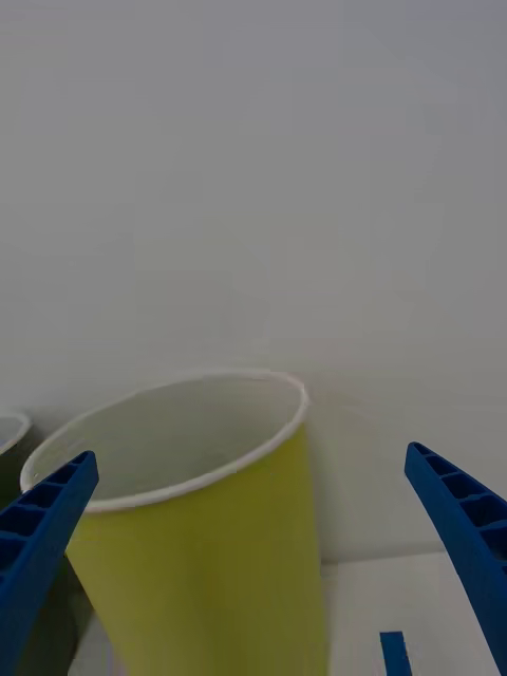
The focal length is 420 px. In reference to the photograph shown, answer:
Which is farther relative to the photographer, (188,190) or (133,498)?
(188,190)

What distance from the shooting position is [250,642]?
261 mm

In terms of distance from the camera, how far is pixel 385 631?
0.36m

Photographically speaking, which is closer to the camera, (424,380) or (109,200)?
(109,200)

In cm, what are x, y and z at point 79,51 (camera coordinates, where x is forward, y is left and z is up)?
(33.0, 13.8, 23.1)

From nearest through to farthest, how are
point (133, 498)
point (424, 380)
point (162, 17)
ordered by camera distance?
point (133, 498), point (162, 17), point (424, 380)

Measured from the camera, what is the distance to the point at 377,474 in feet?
1.33

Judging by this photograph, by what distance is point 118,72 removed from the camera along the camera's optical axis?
330 millimetres

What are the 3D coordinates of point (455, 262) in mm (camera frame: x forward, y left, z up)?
(350, -173, 65)

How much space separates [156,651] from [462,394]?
1.039 ft

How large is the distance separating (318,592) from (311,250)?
10.66 inches

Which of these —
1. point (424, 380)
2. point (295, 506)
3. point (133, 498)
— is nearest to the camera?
point (133, 498)

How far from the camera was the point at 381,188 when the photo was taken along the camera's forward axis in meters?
0.34

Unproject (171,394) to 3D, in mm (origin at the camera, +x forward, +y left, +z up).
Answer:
(397, 77, -53)

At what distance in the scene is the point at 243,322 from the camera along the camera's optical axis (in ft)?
1.22

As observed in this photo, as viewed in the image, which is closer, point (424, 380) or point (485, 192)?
point (485, 192)

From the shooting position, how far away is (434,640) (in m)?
0.34

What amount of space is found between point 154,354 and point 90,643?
302mm

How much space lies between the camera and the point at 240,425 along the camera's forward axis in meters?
0.39

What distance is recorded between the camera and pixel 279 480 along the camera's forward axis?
25.1 centimetres

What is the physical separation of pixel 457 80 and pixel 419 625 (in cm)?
45.1

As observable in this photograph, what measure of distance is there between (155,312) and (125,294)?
0.03 meters

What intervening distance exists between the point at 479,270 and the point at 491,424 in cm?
14.7
